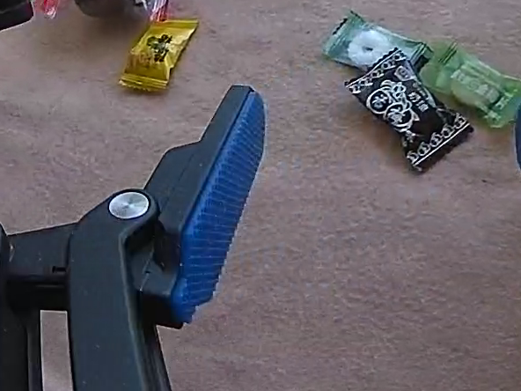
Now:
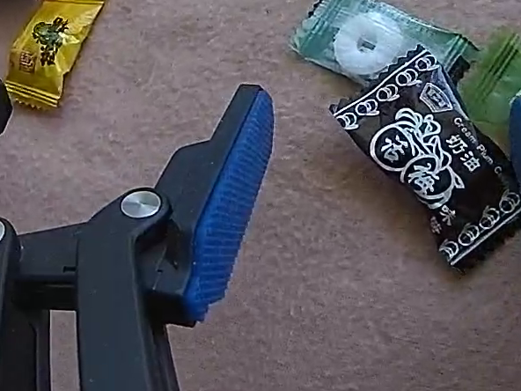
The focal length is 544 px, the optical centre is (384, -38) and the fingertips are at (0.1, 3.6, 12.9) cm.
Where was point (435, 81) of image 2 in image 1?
[403, 65]
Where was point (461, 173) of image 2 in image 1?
[417, 112]
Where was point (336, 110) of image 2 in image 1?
[348, 84]
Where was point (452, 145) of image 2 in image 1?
[412, 97]
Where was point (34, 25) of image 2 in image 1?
[147, 38]
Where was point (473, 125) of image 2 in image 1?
[426, 88]
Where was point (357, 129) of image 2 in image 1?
[359, 92]
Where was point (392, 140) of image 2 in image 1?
[378, 97]
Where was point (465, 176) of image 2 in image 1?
[419, 114]
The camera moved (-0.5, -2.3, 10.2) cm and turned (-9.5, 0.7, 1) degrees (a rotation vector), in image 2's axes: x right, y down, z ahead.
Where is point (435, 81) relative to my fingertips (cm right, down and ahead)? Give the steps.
In image 1: (403, 65)
Lens distortion: small
Corrected for the turn = (403, 65) rotated by (9.5, -0.7, -1) degrees = (397, -27)
Parallax in y = -27 − 81 = -108 px
Pixels from centre = -27 − (-38) = 11 px
Depth = (focal length × move down − pixels from centre × move ahead) ÷ parallax = (544 × (-2.3) − 11 × 10.2) ÷ (-108) = (-1251.2 − 112.2) ÷ (-108) = -1363.4 ÷ (-108) = 12.6 cm
Right of the camera = (x − centre x) × depth ÷ focal length = (435 − 384) × 12.6 ÷ 544 = 1.2 cm
Down from the camera = (y − centre y) × depth ÷ focal length = (81 − (-38)) × 12.6 ÷ 544 = 2.8 cm
From the fingertips = (right, down, depth) − fingertips = (1.2, 2.8, 12.6) − (0.1, 3.6, 12.9) = (1.1, -0.8, -0.3) cm
Would the fingertips close on that exact spot? yes
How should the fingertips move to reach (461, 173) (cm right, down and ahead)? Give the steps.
In image 1: (417, 112)
Lens distortion: noticeable, but triangulation still works here
Corrected for the turn = (417, 112) rotated by (9.5, -0.7, -1) degrees = (411, 18)
Parallax in y = 18 − 173 = -155 px
Pixels from centre = 18 − (-38) = 56 px
Depth = (focal length × move down − pixels from centre × move ahead) ÷ parallax = (544 × (-2.3) − 56 × 10.2) ÷ (-155) = (-1251.2 − 571.2) ÷ (-155) = -1822.4 ÷ (-155) = 11.8 cm
Right of the camera ≈ 1.8 cm
Down from the camera ≈ 4.8 cm
From the fingertips = (right, down, depth) − fingertips = (1.8, 4.8, 11.8) − (0.1, 3.6, 12.9) = (1.7, 1.2, -1.1) cm
Would the fingertips close on that exact spot? yes
